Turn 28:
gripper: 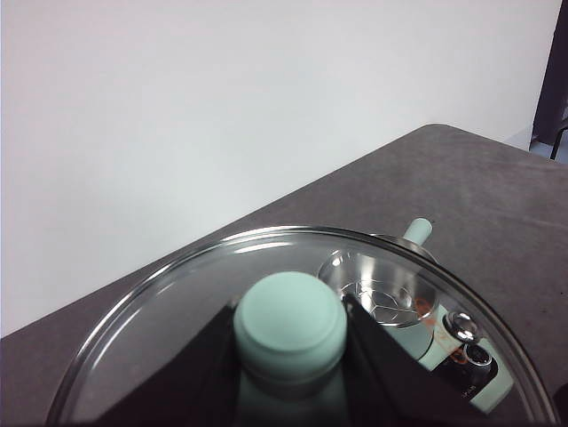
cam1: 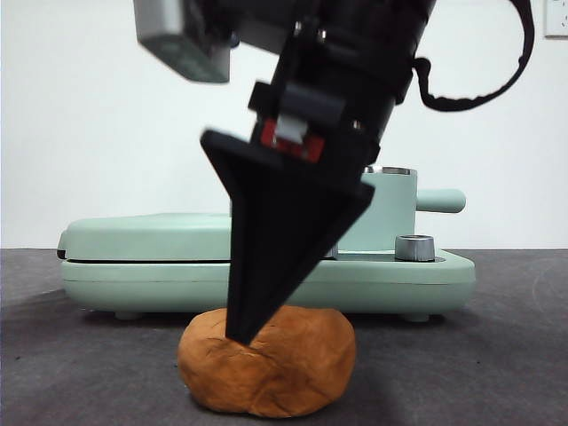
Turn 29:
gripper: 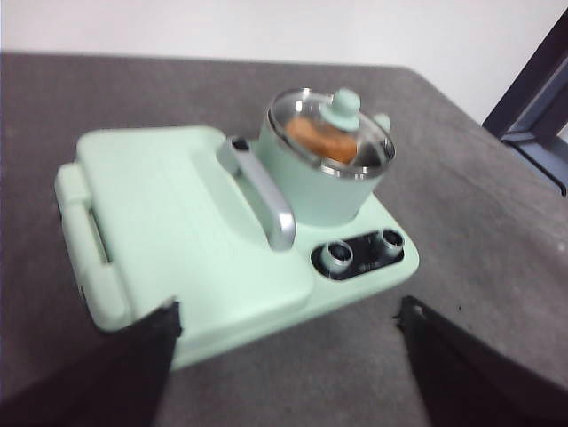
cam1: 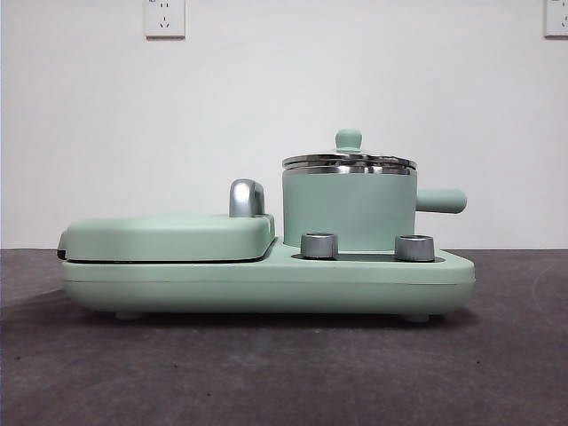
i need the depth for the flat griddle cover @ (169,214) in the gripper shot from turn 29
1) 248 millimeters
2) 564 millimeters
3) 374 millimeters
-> 3) 374 millimeters
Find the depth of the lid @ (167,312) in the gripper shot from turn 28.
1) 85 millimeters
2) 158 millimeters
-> 2) 158 millimeters
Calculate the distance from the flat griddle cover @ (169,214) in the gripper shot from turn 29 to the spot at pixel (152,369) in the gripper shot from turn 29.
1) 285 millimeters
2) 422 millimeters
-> 1) 285 millimeters
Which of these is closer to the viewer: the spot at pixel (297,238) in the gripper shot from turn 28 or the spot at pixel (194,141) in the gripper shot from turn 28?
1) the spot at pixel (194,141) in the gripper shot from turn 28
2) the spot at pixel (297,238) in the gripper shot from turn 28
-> 2) the spot at pixel (297,238) in the gripper shot from turn 28
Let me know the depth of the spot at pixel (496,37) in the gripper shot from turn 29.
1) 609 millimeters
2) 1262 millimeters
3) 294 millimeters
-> 2) 1262 millimeters
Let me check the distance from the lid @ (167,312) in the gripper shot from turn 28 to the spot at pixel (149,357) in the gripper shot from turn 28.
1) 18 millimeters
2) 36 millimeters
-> 1) 18 millimeters
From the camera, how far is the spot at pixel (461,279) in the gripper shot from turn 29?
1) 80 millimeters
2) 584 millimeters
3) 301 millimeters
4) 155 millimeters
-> 2) 584 millimeters
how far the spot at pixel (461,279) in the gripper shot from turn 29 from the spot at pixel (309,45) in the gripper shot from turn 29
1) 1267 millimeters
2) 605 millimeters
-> 2) 605 millimeters
